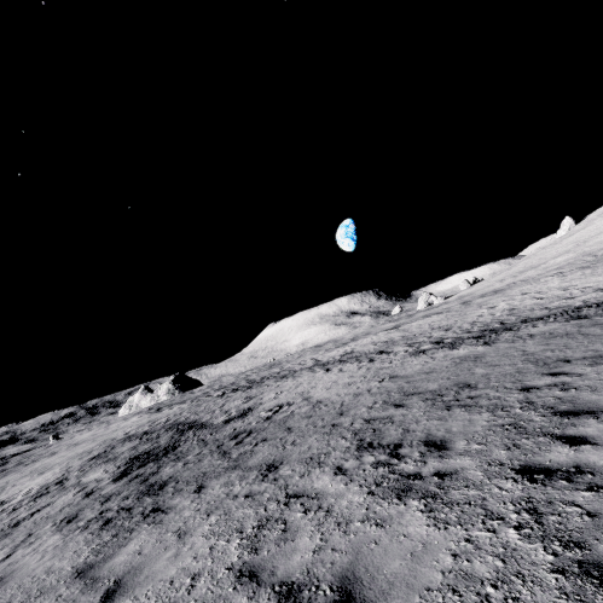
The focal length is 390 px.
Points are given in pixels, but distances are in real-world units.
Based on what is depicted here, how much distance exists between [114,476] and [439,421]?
13130 mm

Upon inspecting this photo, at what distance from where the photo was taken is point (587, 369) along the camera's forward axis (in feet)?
28.3

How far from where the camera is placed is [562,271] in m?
36.4

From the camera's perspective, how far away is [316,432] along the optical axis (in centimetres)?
1150

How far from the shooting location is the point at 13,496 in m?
19.3

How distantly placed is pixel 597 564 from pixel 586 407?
4.13 m

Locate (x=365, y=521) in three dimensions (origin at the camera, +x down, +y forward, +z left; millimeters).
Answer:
(3129, 5379, -920)

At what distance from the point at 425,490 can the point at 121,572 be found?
5209 millimetres

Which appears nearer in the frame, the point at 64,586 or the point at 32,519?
the point at 64,586

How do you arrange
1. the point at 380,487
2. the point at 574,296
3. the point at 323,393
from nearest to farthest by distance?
the point at 380,487, the point at 323,393, the point at 574,296

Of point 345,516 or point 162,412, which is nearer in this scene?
point 345,516

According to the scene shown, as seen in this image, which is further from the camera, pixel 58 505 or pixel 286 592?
pixel 58 505

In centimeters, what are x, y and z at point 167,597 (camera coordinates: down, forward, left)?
(400, 524, 178)

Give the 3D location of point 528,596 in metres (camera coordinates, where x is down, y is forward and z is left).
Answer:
(2.55, 3.19, -1.96)

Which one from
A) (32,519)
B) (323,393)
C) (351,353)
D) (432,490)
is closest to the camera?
(432,490)

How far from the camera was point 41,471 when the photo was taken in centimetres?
2586

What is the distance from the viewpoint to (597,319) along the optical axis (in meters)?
13.9

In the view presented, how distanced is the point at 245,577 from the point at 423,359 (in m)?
15.1

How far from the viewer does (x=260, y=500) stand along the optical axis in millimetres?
7543

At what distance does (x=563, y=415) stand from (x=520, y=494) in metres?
2.71

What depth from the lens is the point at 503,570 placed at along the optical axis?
357 centimetres

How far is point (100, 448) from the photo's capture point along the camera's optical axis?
2779 centimetres

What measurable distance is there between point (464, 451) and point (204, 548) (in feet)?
15.2
